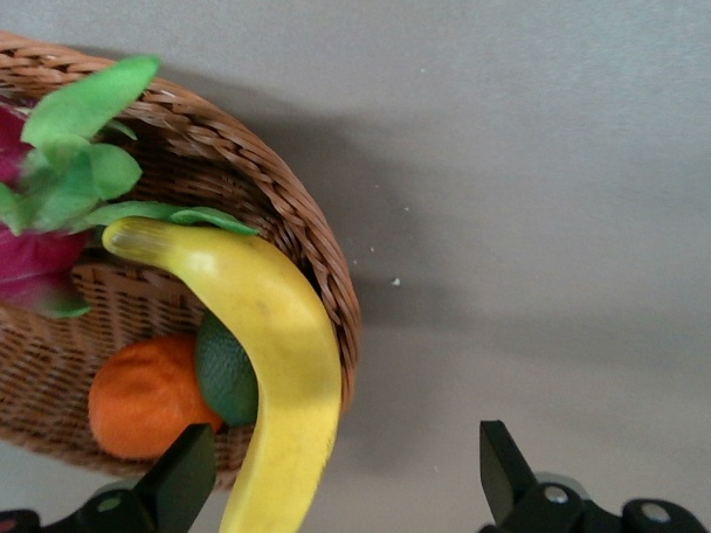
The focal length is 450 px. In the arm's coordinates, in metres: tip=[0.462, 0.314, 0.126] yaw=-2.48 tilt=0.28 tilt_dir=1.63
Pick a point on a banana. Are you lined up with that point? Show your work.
Banana: at (276, 358)
Spot straight below the gripper: (389, 293)
Error right in the image: about -0.035 m
Error up in the image: about 0.012 m (as if seen from straight overhead; perspective puts the point's pixel below the landing spot)
Image right, in the arm's axes = (cos(yaw), sin(yaw)) = (cos(-2.48), sin(-2.48)) = (-0.789, -0.614)
Image up, in the arm's axes = (-sin(yaw), cos(yaw)) = (0.614, -0.789)
Move = error right * image right + error up * image up = -0.035 * (-0.789, -0.614) + 0.012 * (0.614, -0.789) = (0.035, 0.012) m
New position = tip + move = (0.462, 0.314) + (0.035, 0.012) = (0.497, 0.326) m
Length of the move = sqrt(0.035^2 + 0.012^2) = 0.037 m
Lined up (within 0.02 m)? 0.037 >= 0.02, so no
